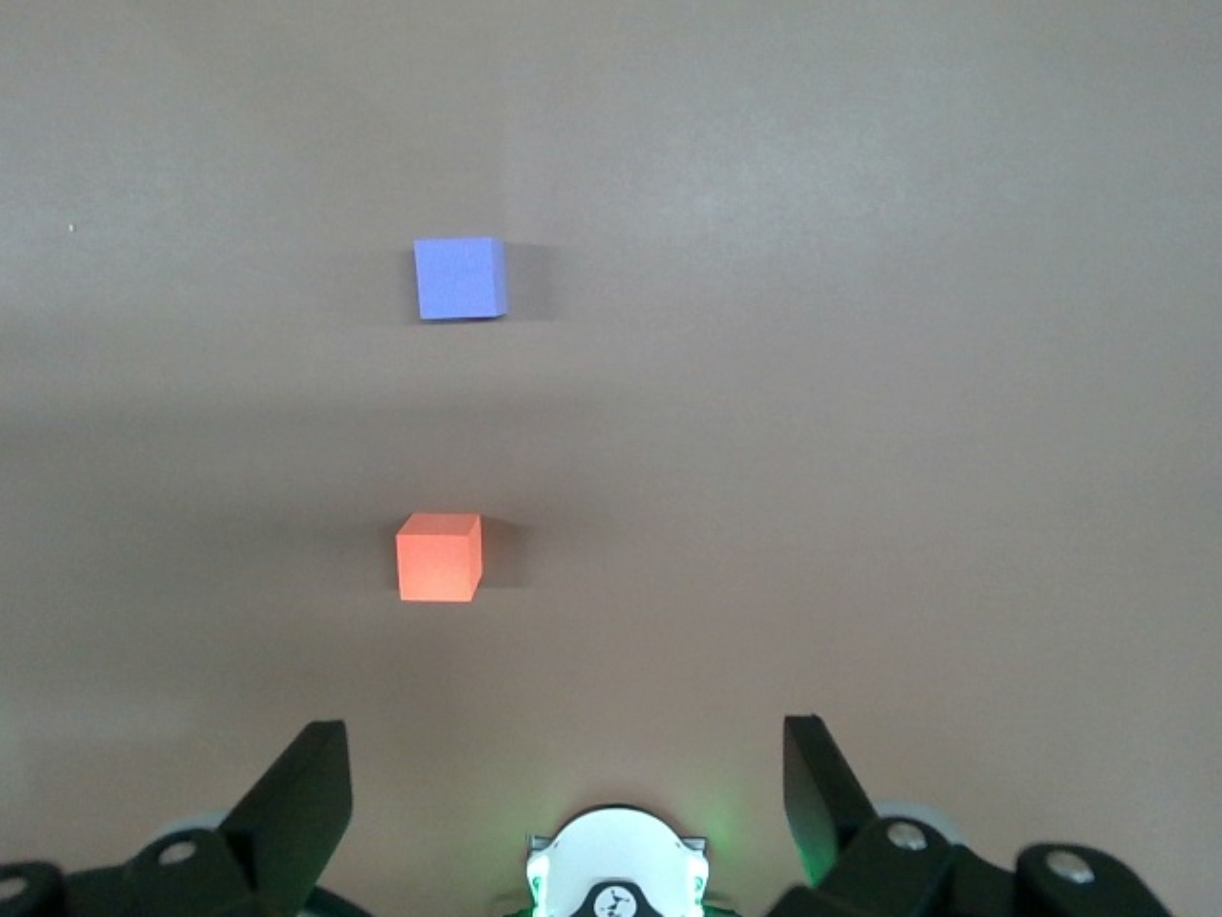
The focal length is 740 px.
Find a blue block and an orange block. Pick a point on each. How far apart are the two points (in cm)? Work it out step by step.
Blue block: at (461, 272), depth ≈ 57.1 cm
Orange block: at (440, 545), depth ≈ 62.9 cm
Gap across the image ≈ 22.0 cm
Depth gap = 62.9 - 57.1 = 5.8 cm
Straight-line distance = √(gap across the image² + depth gap²) = √(22.0² + 5.8²) = 22.8 cm
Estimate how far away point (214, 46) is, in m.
0.586
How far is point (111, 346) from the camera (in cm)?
64.7
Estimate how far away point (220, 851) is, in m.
0.104
